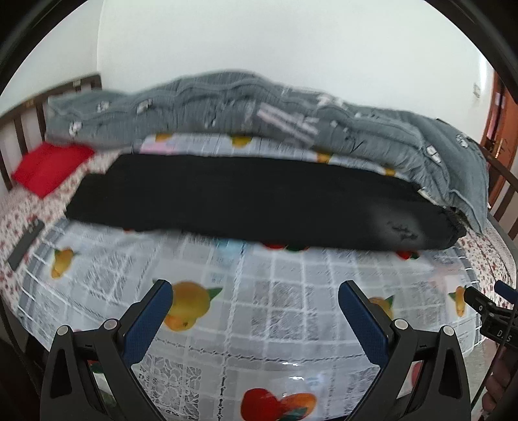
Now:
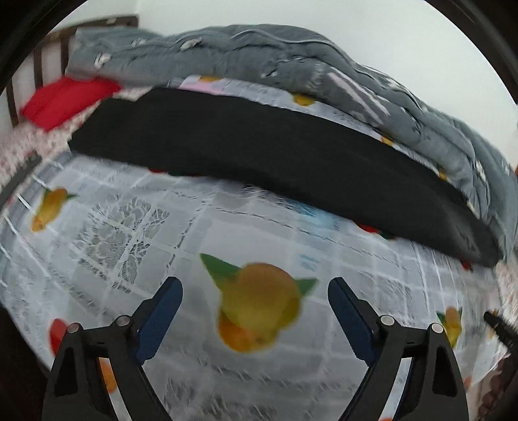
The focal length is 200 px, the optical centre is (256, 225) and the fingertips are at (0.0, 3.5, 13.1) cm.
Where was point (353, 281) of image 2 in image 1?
[251, 287]
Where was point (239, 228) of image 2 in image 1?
[174, 262]
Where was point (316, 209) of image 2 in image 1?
[230, 239]
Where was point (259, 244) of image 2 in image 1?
[186, 270]
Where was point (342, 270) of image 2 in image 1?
[241, 281]
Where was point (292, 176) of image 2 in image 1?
[210, 220]
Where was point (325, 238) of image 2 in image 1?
[231, 260]
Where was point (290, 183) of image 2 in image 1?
[208, 226]
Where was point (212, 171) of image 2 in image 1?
[160, 225]
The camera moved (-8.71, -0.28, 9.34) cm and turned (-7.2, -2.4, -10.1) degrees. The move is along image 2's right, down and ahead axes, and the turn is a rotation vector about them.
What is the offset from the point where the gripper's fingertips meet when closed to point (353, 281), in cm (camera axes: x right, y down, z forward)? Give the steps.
Same point in image 1: (251, 287)
Lens distortion: too large to triangulate
Estimated depth ≈ 14.7 cm
Right of the camera ≈ 8.1 cm
Down from the camera ≈ 4.7 cm
Offset = (right, down, depth) − fingertips = (8.1, 4.7, 14.7) − (0.0, 3.5, 13.1) = (8.1, 1.2, 1.6) cm
Is that point where the fingertips would close? no
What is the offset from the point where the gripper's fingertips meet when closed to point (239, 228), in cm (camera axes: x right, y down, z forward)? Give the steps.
Same point in image 1: (174, 262)
Lens distortion: too large to triangulate
Estimated depth ≈ 15.8 cm
Right of the camera = (x − centre x) × depth / focal length = (239 − 256) × 15.8 / 200 = -1.3 cm
Down from the camera = (y − centre y) × depth / focal length = (228 − 225) × 15.8 / 200 = 0.2 cm
Offset = (right, down, depth) − fingertips = (-1.3, 0.2, 15.8) − (0.0, 3.5, 13.1) = (-1.3, -3.3, 2.7) cm
Is that point where the fingertips would close? no
